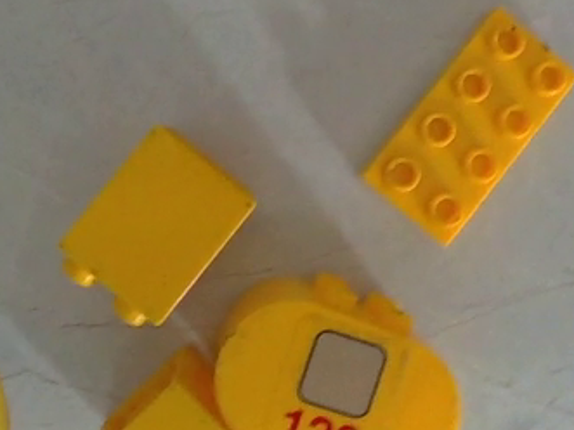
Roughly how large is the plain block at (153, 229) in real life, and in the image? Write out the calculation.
Actual size ≈ 3.9 cm
Opposite edges: (107, 287), (209, 160)
Size in pixels = √((209 - 107)² + (287 - 160)²) = 163 px
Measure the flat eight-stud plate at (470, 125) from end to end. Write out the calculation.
Actual size ≈ 6.3 cm
Opposite edges: (403, 211), (539, 40)
Size in pixels = √((539 - 403)² + (211 - 40)²) = 218 px
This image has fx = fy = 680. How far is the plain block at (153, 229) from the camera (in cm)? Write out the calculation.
Distance from the camera = focal length × actual size / size in pixels = 680 × 3.9 / 163 = 16.3 cm
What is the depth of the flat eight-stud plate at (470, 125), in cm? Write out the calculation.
Distance from the camera = focal length × actual size / size in pixels = 680 × 6.3 / 218 = 19.7 cm
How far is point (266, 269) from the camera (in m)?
0.198
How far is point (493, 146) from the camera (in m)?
0.194
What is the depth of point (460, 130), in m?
0.193
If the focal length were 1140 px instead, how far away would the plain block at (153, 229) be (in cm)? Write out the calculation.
Distance from the camera = focal length × actual size / size in pixels = 1140 × 3.9 / 163 = 27.3 cm
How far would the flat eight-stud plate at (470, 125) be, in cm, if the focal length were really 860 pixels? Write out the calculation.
Distance from the camera = focal length × actual size / size in pixels = 860 × 6.3 / 218 = 24.9 cm
